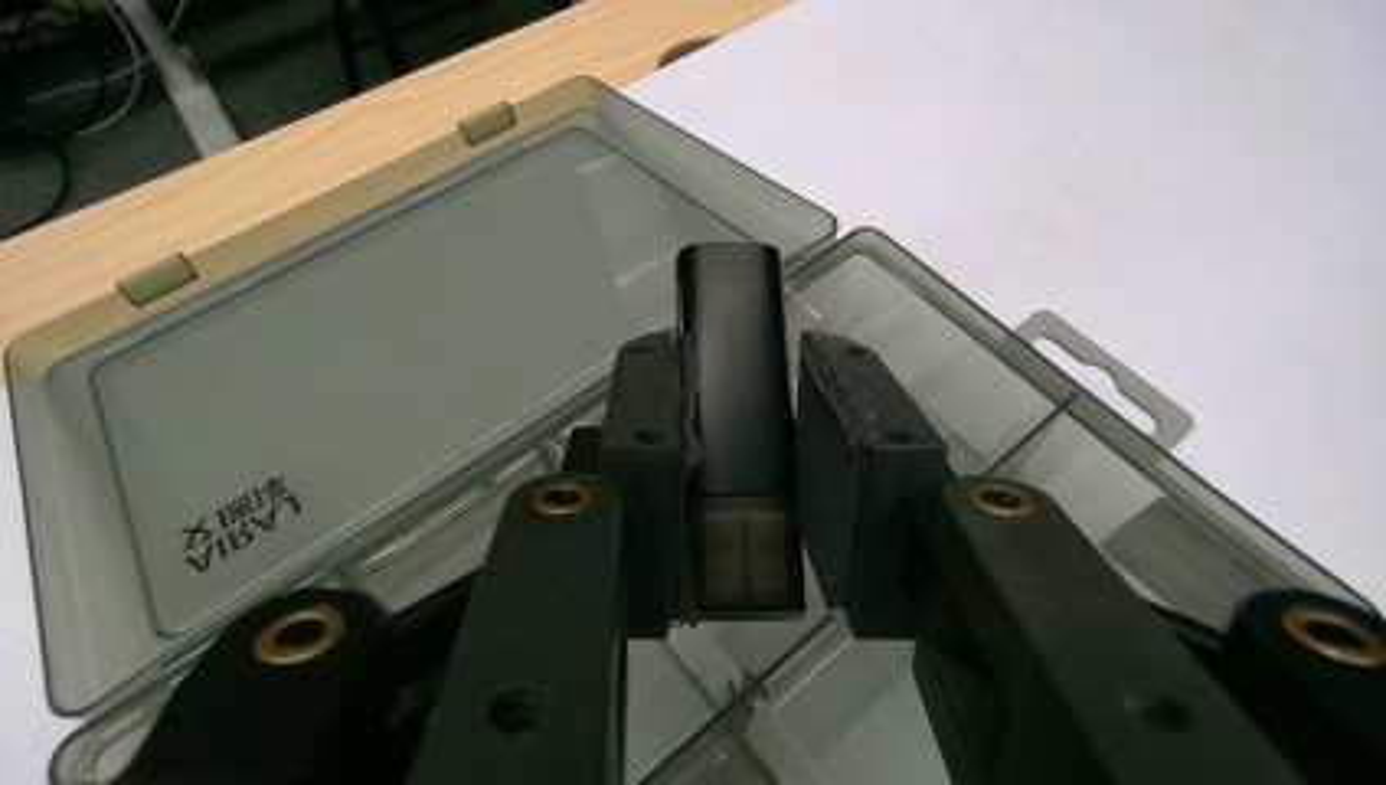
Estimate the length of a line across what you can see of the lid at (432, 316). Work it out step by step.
Real span ≈ 21.1 cm
Opposite edges: (30, 540), (721, 156)
Span in pixels = √((721 − 30)² + (540 − 156)²) = 791 px
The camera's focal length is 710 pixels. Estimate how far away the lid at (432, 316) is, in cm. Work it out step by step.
Distance = focal length × real span ÷ span in pixels = 710 × 21.1 ÷ 791 = 18.9 cm
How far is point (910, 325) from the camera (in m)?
0.197
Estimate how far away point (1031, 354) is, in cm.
15.9
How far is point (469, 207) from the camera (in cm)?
23.4
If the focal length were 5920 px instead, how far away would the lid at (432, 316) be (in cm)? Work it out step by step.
Distance = focal length × real span ÷ span in pixels = 5920 × 21.1 ÷ 791 = 157.9 cm
